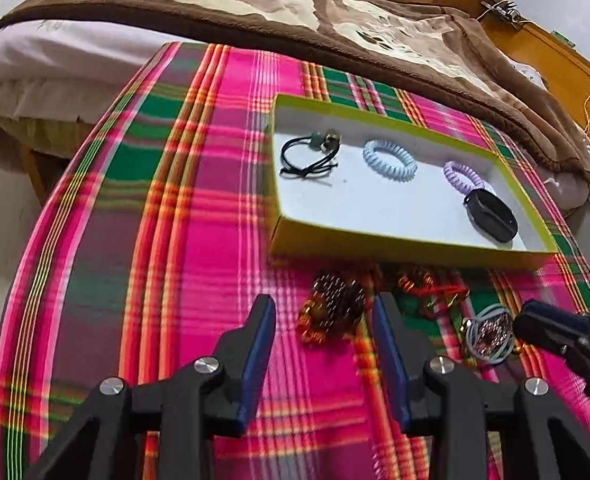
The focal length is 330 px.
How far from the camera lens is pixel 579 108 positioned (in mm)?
974

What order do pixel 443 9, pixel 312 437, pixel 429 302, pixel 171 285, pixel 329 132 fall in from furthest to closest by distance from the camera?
pixel 443 9 > pixel 329 132 > pixel 429 302 > pixel 171 285 > pixel 312 437

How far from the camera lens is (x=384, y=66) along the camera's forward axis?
1.744 ft

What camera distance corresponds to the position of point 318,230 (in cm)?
18.2

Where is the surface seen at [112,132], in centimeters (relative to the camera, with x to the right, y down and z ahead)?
(-14.7, -8.2, 22.0)

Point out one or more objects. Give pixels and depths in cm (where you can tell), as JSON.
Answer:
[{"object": "black band", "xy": [491, 212]}, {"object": "brown beaded bracelet", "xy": [335, 305]}, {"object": "light blue spiral tie", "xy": [389, 162]}, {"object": "lilac spiral tie", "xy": [468, 175]}, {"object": "yellow-green tray", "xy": [412, 244], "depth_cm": 19.7}, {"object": "black cord tie", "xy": [309, 157]}]

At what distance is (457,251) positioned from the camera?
0.692 ft

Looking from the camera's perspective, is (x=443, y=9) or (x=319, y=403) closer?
(x=319, y=403)

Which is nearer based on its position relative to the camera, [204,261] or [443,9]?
[204,261]

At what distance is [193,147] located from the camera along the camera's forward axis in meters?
0.240

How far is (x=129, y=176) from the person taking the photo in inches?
7.99

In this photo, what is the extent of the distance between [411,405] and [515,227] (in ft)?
0.961

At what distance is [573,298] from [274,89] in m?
0.419

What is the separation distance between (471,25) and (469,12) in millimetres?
288

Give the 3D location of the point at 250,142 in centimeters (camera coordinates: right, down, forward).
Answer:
(-3.9, -8.1, 26.4)

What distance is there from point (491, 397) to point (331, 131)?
10.58 inches

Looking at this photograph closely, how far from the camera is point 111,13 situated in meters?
0.402

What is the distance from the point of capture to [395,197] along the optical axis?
0.875ft
